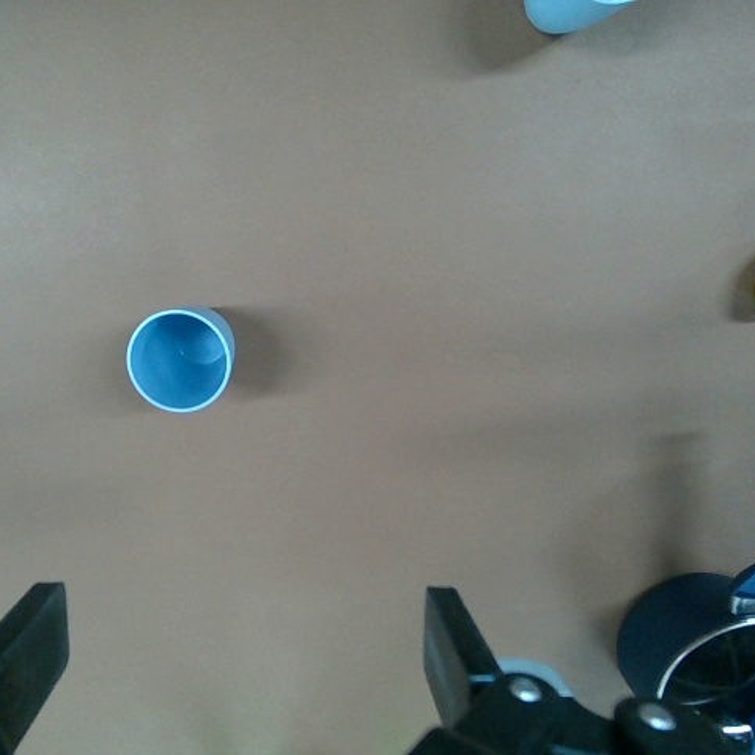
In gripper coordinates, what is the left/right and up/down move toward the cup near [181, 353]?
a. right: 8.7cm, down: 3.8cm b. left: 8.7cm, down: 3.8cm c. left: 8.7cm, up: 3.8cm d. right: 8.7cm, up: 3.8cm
c. left: 8.7cm, up: 3.8cm
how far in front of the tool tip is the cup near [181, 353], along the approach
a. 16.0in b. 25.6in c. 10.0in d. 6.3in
a. 16.0in
